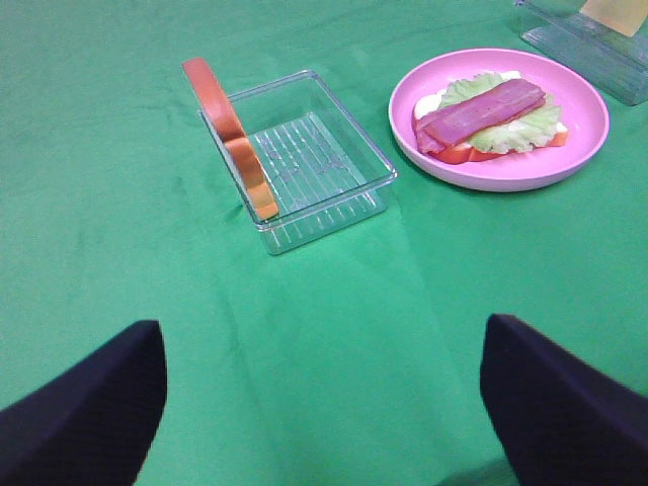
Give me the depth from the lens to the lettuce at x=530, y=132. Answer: I'd say 0.487 m.
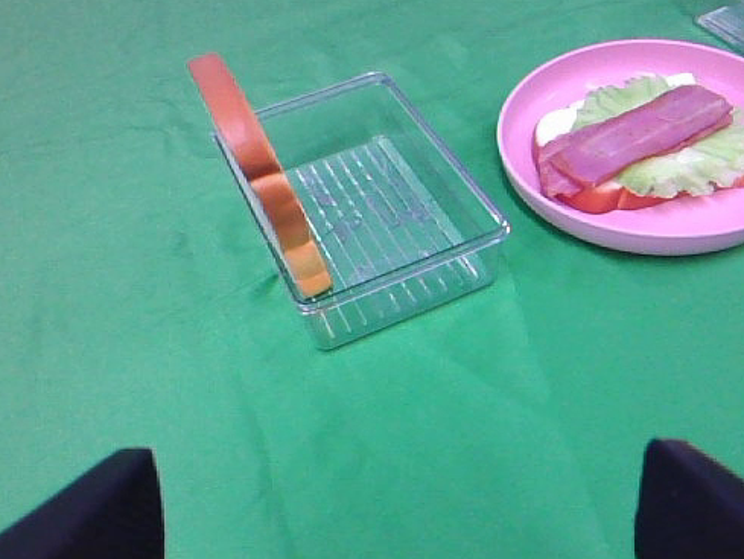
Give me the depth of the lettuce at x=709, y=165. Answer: I'd say 0.487 m.
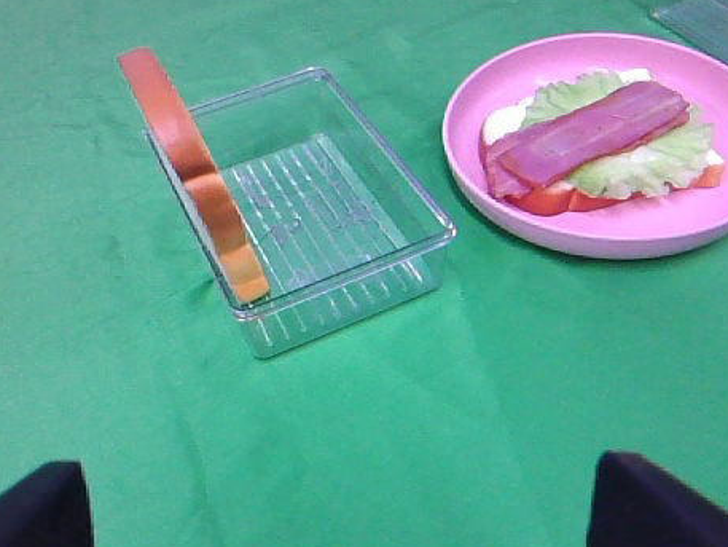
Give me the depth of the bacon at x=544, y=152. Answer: I'd say 0.488 m.
